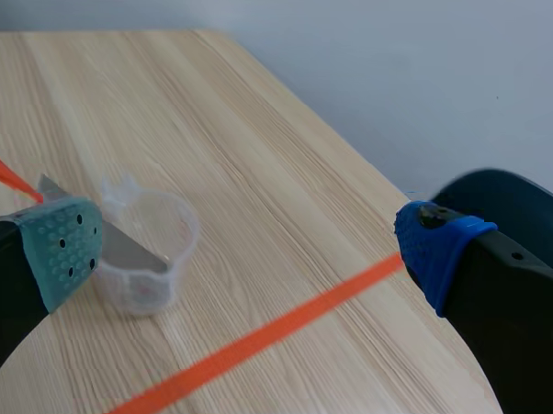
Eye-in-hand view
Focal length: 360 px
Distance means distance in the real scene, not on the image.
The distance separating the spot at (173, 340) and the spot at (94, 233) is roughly 250 mm.
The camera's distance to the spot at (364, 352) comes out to 356 mm.
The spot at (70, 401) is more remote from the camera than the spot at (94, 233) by 170 mm.
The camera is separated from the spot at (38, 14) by 769 mm.
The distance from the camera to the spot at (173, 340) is 325 mm.
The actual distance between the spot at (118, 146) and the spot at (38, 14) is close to 534 mm.
